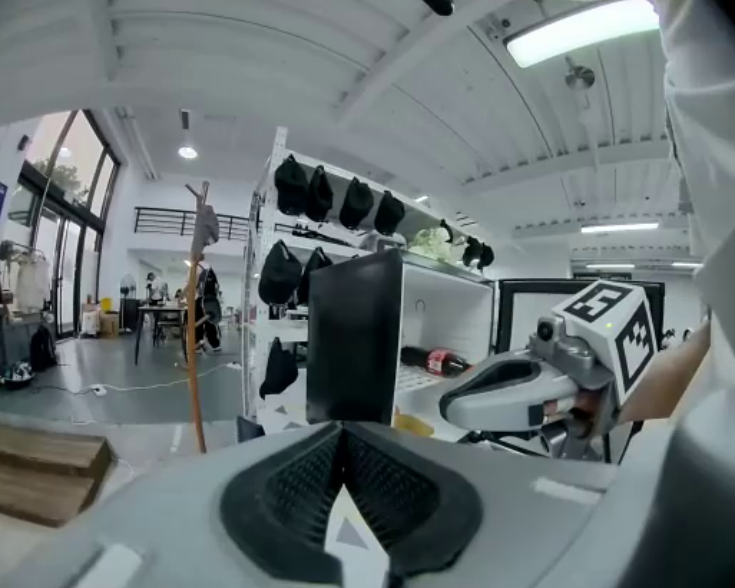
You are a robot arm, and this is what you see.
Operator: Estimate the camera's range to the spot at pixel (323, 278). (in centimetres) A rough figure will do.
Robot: Roughly 54 centimetres from the viewpoint.
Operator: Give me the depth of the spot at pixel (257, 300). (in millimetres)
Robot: Looks like 812 millimetres.
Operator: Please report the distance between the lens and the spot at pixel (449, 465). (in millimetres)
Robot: Maybe 53 millimetres.
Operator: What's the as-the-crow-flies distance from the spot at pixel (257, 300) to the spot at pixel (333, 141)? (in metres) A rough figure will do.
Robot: Roughly 1.87 metres.
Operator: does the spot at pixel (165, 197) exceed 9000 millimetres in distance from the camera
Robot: no
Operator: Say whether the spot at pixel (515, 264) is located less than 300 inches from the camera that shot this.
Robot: yes
